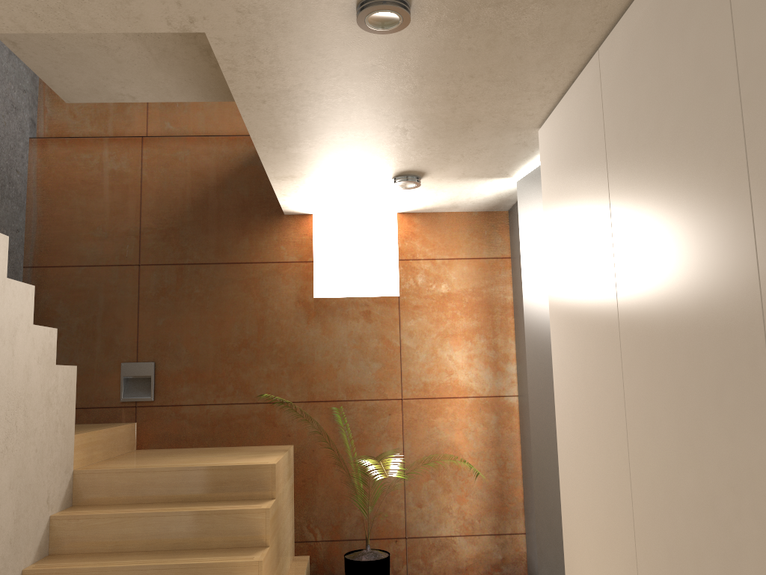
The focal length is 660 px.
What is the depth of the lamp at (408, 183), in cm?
394.8
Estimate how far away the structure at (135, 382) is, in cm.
453.9
